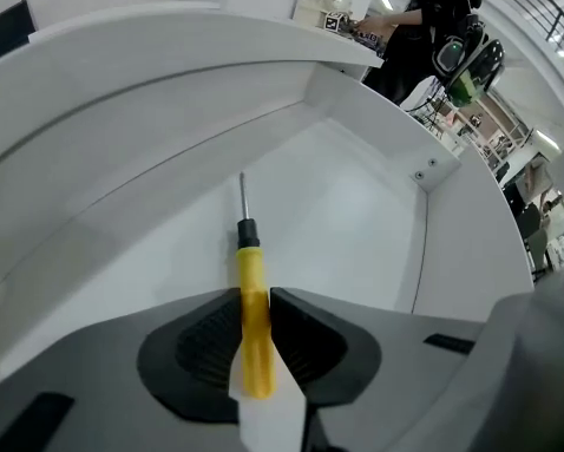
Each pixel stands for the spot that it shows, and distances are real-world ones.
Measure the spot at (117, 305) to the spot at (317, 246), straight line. About 0.161 meters apart.
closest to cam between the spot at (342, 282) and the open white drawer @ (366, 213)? It's the spot at (342, 282).
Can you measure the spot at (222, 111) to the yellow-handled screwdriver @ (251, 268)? It's about 0.163 meters.
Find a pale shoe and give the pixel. I can't spot any pale shoe.
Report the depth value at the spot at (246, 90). Depth: 0.162 meters.
